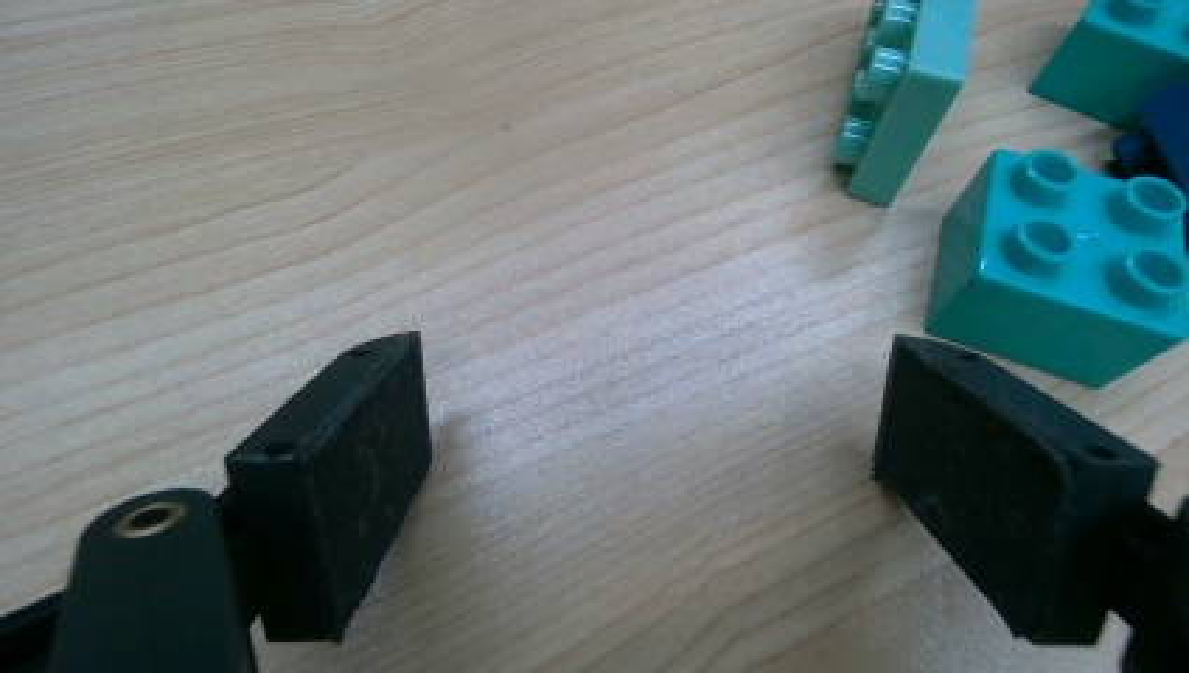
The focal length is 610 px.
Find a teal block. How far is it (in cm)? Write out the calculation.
Location: (1067, 264)
Edge pixels: (1042, 368), (1092, 172)
Apparent size = sqrt((1092 - 1042)^2 + (368 - 172)^2) = 202 px
True size ≈ 3.6 cm
Distance = focal length * true size / apparent size = 610 * 3.6 / 202 = 10.9 cm
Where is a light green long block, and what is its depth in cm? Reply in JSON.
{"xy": [909, 85], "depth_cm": 10.6}
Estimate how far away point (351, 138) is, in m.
0.139
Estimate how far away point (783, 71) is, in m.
0.151
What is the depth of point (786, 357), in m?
0.113
